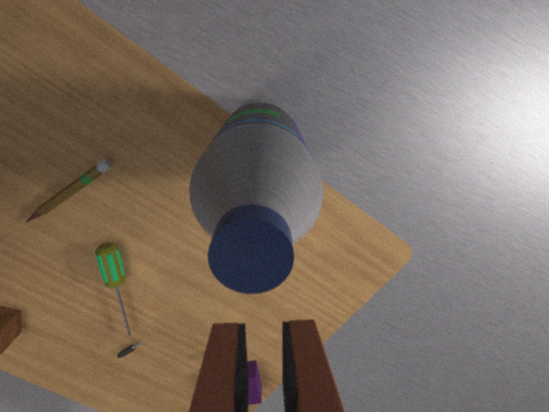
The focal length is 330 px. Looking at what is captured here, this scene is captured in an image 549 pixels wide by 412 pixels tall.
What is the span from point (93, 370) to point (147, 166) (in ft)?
0.889

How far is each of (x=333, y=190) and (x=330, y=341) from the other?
0.187 metres

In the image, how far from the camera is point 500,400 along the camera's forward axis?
431 mm

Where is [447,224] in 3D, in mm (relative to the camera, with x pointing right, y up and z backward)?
(171, -18, -329)

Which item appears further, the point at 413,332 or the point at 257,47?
the point at 413,332

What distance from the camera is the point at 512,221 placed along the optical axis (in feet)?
1.079

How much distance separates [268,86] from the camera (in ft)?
0.903

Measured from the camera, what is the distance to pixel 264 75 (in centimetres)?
27.2

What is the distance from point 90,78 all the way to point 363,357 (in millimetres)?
403

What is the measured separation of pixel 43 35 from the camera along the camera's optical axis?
0.843ft

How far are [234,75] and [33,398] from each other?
78.6 cm

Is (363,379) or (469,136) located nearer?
(469,136)

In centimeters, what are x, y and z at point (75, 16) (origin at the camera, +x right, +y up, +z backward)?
(-15.1, 14.4, -25.2)

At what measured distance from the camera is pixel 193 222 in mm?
322

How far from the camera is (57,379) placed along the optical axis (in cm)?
40.0

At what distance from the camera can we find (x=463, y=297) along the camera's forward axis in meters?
0.365

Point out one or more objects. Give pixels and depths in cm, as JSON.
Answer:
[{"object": "pencil", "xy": [72, 189], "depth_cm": 29.7}, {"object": "screwdriver", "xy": [111, 271], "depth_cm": 31.9}, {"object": "plug", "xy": [128, 349], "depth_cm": 37.5}, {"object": "bottle", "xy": [259, 178], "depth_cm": 13.6}]
